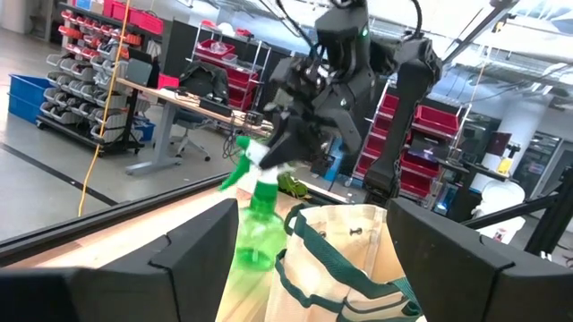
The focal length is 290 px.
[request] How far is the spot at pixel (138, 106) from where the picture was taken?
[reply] about 2.99 metres
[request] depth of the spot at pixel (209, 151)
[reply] about 3.90 metres
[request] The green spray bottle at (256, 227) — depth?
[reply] about 0.37 metres
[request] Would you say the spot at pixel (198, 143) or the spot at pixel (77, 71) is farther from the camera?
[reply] the spot at pixel (198, 143)
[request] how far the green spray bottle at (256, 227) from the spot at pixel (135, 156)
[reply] about 3.17 metres
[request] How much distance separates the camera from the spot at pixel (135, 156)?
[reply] about 3.09 metres
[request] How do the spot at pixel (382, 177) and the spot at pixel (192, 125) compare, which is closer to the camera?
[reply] the spot at pixel (382, 177)
